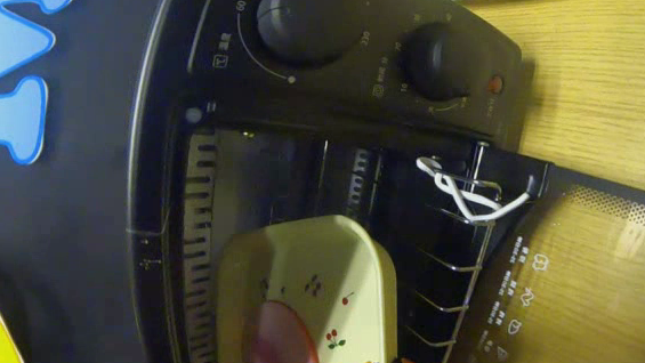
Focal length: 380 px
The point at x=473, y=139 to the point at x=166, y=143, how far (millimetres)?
Around 136 millimetres.
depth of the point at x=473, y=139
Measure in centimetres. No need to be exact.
Around 17 centimetres.
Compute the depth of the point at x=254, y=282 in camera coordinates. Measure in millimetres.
Around 185 millimetres.
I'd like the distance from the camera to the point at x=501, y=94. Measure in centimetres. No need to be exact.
Around 16 centimetres.
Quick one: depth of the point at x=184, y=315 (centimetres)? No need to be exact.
Around 13 centimetres.
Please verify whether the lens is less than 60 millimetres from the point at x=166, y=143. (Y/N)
N.
